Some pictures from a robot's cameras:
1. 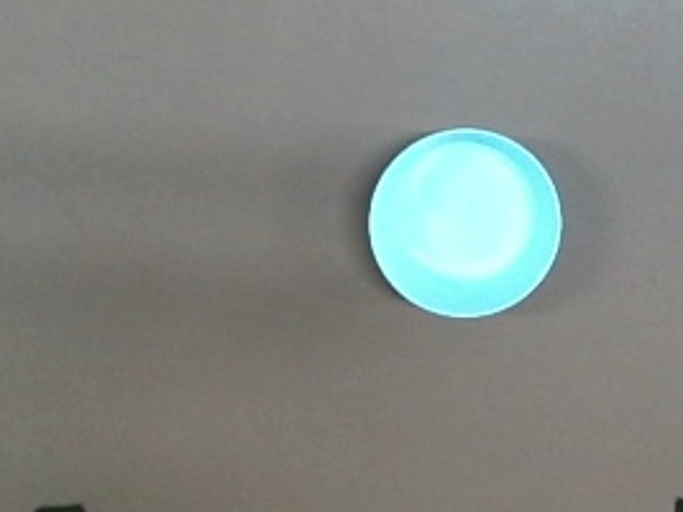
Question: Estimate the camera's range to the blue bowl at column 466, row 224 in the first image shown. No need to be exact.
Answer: Roughly 65 cm from the viewpoint.

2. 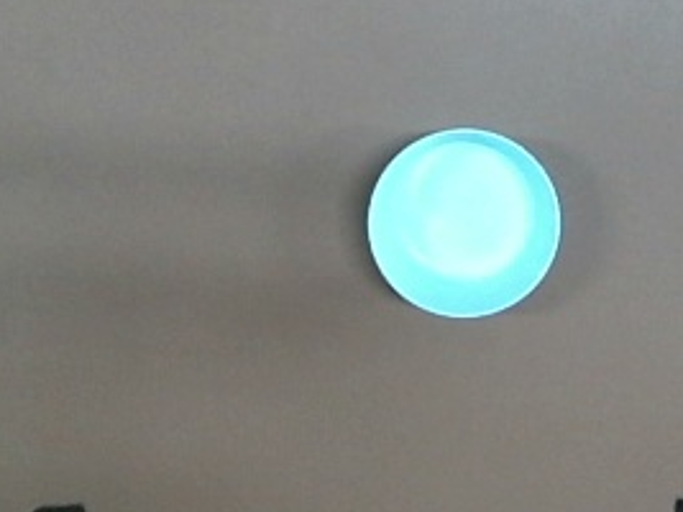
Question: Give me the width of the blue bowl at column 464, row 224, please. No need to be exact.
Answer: Around 12 cm across.

